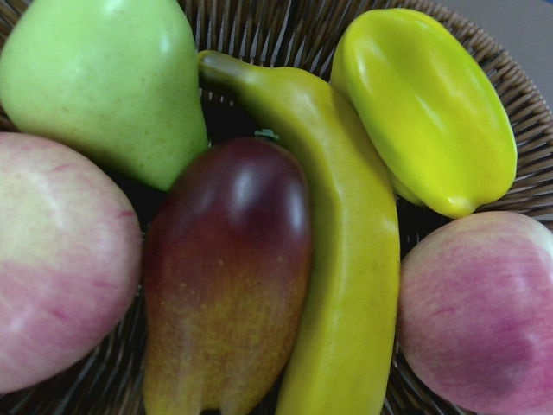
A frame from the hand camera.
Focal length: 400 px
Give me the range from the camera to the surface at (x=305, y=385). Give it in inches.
Around 5.5 inches

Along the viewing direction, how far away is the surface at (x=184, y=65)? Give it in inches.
Around 5.7 inches

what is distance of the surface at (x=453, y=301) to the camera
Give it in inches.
Around 5.6 inches

